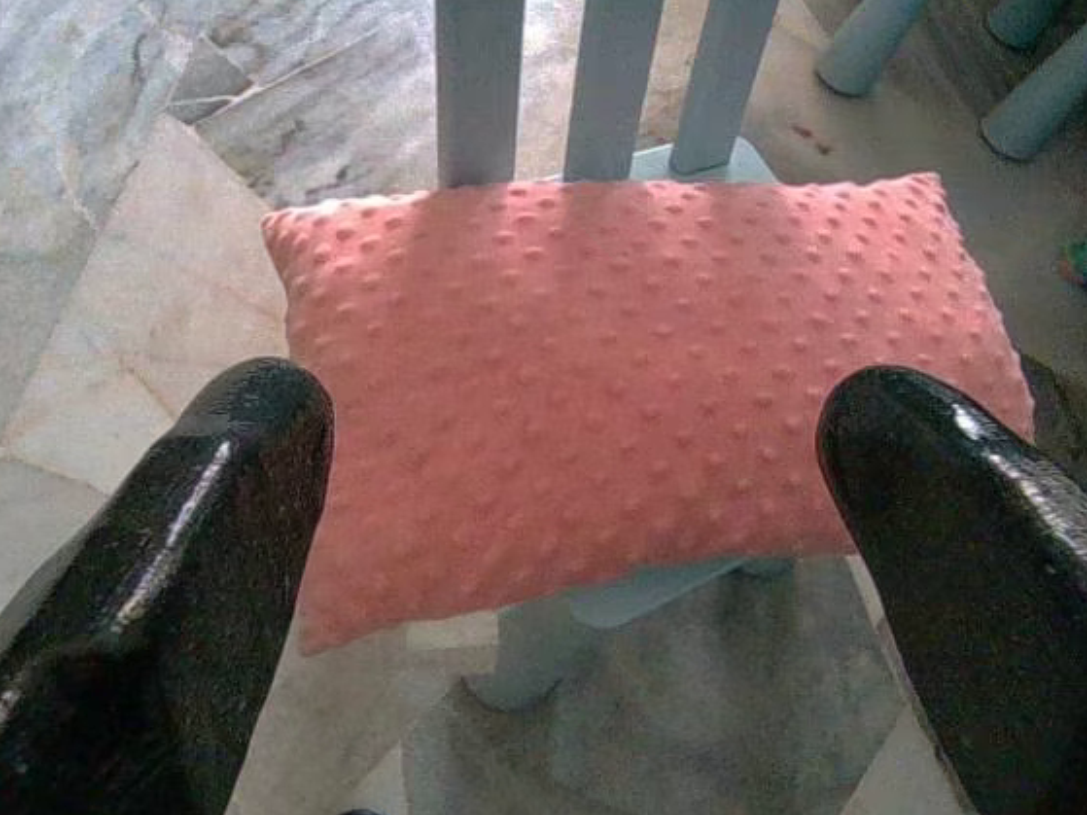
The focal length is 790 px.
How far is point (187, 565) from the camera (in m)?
0.063
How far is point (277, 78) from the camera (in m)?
0.914
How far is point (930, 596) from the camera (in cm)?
8.1
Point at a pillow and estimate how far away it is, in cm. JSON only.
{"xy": [640, 376], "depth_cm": 38.4}
